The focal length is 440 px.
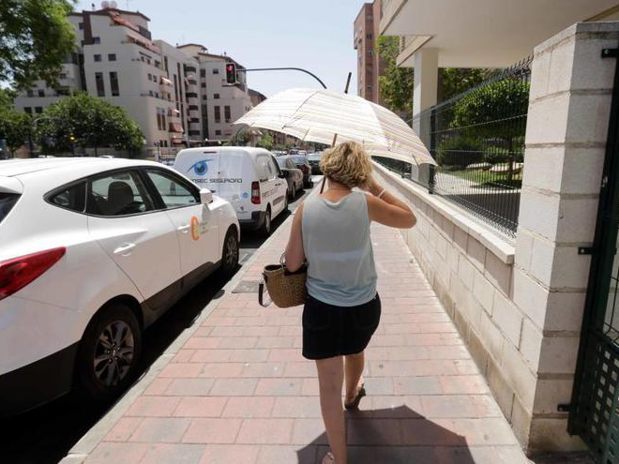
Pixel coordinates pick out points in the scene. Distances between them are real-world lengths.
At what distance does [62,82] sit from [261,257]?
2898 inches

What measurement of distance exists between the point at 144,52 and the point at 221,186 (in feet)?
226

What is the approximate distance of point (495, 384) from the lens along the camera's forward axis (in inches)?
118

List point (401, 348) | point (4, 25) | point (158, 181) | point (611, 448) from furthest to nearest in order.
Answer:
point (4, 25) → point (158, 181) → point (401, 348) → point (611, 448)

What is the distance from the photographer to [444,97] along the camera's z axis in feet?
84.0

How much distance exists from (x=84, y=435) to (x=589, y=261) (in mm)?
3207

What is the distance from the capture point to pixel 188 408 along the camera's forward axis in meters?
3.14

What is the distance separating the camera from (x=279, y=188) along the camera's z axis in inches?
431

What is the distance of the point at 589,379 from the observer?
222 cm

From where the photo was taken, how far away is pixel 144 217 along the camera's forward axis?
409 cm

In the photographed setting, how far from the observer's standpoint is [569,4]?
7.10 m

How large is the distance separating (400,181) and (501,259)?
618 centimetres

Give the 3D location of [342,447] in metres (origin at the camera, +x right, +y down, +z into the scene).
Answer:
(0.18, 1.15, 2.34)

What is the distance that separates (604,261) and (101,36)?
3023 inches

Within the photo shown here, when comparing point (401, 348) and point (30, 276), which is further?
point (401, 348)

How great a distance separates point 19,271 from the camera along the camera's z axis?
2.61 meters

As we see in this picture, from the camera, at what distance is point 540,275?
2309 mm

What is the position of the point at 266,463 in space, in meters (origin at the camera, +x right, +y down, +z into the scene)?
(-0.24, 1.33, 2.55)

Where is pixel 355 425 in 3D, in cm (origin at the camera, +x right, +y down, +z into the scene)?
(30, 125, 285)

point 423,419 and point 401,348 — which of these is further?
point 401,348

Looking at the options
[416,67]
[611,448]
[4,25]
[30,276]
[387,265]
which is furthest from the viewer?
[4,25]

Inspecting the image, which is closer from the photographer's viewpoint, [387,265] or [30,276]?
[30,276]

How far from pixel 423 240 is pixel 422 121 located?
182 cm
